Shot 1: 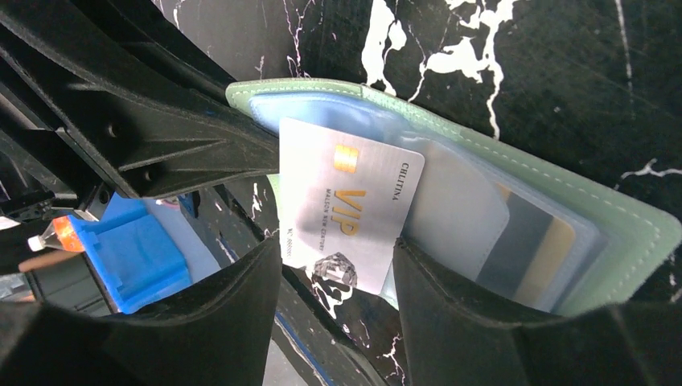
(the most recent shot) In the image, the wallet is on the right.
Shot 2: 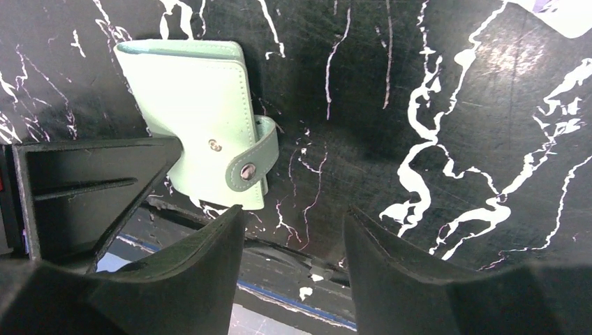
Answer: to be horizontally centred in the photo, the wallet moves right.
